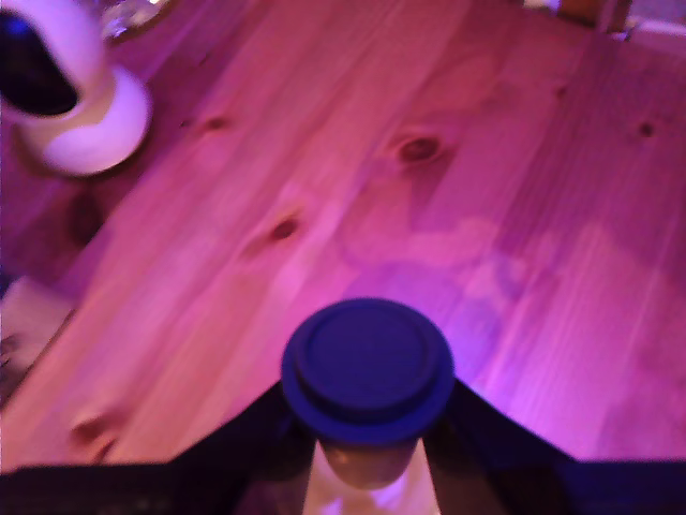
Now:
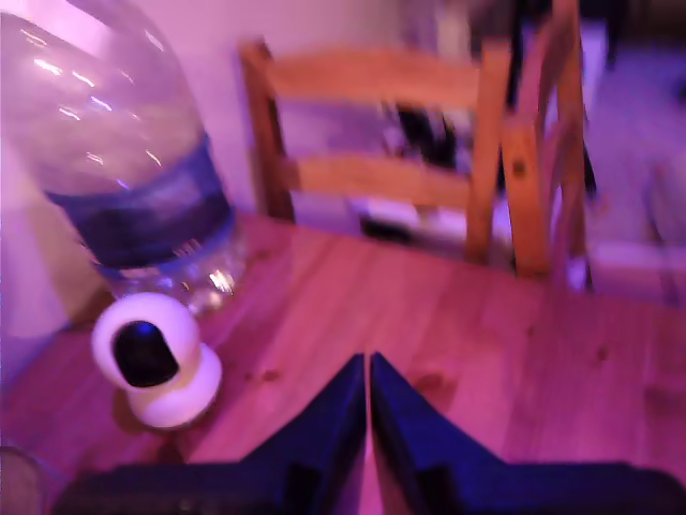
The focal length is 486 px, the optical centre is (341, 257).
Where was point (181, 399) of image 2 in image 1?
[94, 139]
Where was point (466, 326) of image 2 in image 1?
[479, 81]
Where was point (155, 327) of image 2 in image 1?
[30, 24]
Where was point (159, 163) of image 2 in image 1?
out of view
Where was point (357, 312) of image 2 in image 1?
[336, 51]
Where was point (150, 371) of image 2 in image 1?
[38, 91]
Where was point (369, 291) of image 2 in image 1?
[355, 23]
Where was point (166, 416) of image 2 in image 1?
[76, 159]
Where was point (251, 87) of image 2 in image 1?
out of view
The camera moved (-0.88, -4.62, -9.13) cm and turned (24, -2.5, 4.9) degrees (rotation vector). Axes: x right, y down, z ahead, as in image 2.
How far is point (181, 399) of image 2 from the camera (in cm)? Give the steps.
Same point in image 1: (94, 139)
Lens distortion: small
With the camera's turn undone = (94, 139) rotated by (-24, 2.5, -4.9) degrees = (121, 366)
Shift in x = 121 − 181 = -60 px
Pixels from centre = 121 − 341 = -220 px
Depth = (focal length × move right − pixels from centre × move ahead) ÷ shift = (486 × (-0.88) − (-220) × (-9.13)) ÷ (-60) = (-427.68 − 2008.6) ÷ (-60) = -2436.28 ÷ (-60) = 40.6 cm
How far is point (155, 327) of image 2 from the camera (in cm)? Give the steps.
Same point in image 1: (30, 24)
Lens distortion: small
With the camera's turn undone = (30, 24) rotated by (-24, 2.5, -4.9) degrees = (76, 269)
Shift in x = 76 − 155 = -79 px
Pixels from centre = 76 − 341 = -265 px
Depth = (focal length × move right − pixels from centre × move ahead) ÷ shift = (486 × (-0.88) − (-265) × (-9.13)) ÷ (-79) = (-427.68 − 2419.45) ÷ (-79) = -2847.13 ÷ (-79) = 36.0 cm
